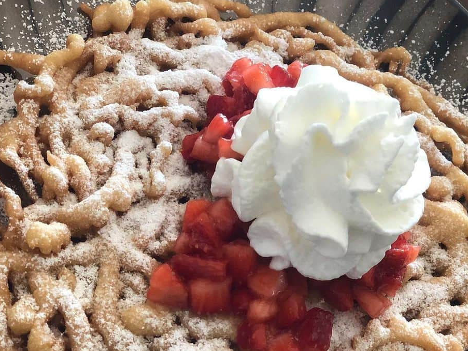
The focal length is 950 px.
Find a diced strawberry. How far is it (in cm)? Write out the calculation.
Pixel: (198, 267)
Edge pixels: (170, 263), (226, 270)
Apparent size = √((226 − 170)² + (270 − 263)²) = 56 px
Physical size ≈ 1.9 cm
Distance from the camera = focal length × physical size ÷ apparent size = 950 × 1.9 ÷ 56 = 32.2 cm
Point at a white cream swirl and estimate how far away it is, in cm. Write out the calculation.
Pixel: (326, 174)
Edge pixels: (300, 75), (361, 275)
Apparent size = √((361 − 300)² + (275 − 75)²) = 209 px
Physical size ≈ 6.8 cm
Distance from the camera = focal length × physical size ÷ apparent size = 950 × 6.8 ÷ 209 = 30.9 cm
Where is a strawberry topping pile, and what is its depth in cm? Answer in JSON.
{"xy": [235, 261], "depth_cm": 32.0}
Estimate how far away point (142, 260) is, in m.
0.326
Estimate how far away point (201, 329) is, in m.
0.323
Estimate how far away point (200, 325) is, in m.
0.323
